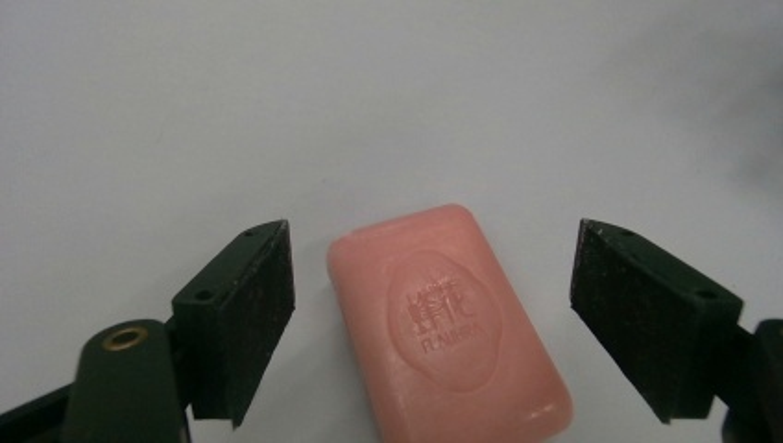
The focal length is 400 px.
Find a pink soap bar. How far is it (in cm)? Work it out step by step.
Position in the image: (464, 383)
Edges: (360, 363), (524, 311)
Size in the image = √((524 − 360)² + (363 − 311)²) = 172 px
True size ≈ 5.0 cm
Distance from the camera = focal length × true size ÷ size in the image = 400 × 5.0 ÷ 172 = 11.6 cm
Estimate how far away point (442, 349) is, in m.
0.111
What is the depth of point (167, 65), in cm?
21.0
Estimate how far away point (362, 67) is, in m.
0.217
